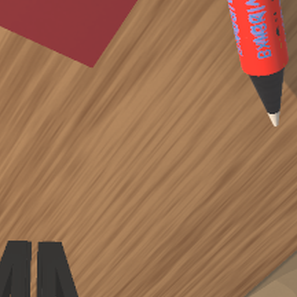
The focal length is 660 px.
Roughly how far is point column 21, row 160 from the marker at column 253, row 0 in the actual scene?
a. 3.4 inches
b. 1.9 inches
a
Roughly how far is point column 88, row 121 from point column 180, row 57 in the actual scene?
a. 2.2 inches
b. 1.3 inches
b
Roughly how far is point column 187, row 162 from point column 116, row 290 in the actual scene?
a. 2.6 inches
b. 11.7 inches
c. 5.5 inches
a
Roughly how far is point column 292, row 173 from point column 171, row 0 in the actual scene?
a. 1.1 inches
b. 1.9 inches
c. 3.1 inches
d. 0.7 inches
c
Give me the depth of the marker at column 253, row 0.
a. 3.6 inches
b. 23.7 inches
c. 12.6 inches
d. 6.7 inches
d
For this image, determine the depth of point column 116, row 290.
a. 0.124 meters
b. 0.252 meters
b
